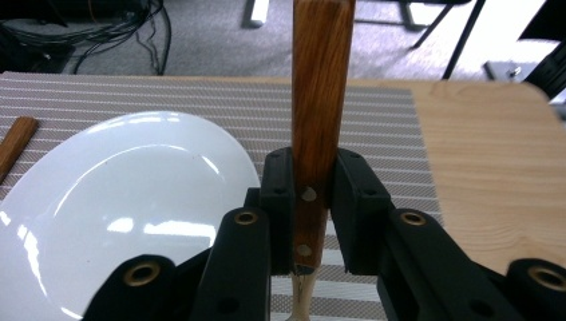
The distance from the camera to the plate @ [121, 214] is 23.3 cm.
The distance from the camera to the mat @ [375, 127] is 28.1 cm.
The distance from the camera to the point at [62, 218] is 22.9 cm.
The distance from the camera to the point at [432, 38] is 130.4 cm.
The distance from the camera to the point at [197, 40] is 133.7 cm.
